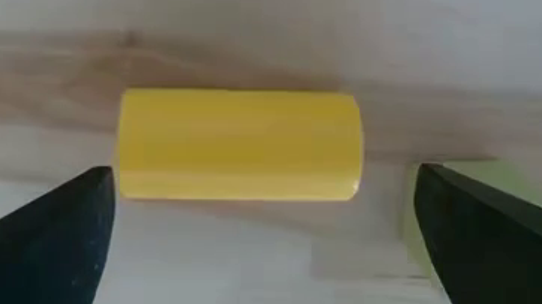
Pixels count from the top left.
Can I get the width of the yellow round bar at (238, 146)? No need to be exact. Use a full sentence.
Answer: Measured across, the yellow round bar at (238, 146) comes to 3 cm.
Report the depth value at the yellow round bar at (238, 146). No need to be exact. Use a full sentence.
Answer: From the lens, the yellow round bar at (238, 146) is about 12 cm away.
